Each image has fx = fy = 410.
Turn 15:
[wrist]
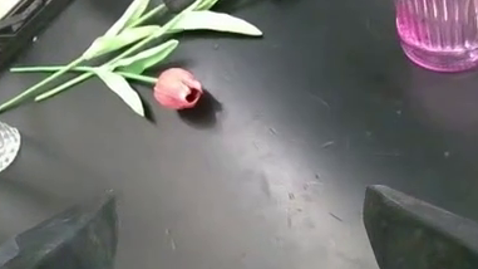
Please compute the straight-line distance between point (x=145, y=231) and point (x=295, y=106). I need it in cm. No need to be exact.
15 cm
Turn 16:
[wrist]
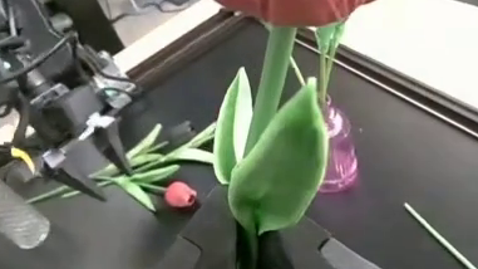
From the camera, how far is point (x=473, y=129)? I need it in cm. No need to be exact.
51 cm
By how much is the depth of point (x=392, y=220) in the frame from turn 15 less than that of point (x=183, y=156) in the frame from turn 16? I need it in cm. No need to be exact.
51 cm
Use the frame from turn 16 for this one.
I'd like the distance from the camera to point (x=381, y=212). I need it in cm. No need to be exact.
48 cm
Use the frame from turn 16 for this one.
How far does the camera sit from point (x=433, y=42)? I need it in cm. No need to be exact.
190 cm
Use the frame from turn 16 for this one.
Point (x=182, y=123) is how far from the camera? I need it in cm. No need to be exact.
64 cm
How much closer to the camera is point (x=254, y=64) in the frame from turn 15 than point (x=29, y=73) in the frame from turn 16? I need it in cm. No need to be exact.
14 cm
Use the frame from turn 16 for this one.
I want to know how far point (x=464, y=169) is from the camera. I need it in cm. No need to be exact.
49 cm
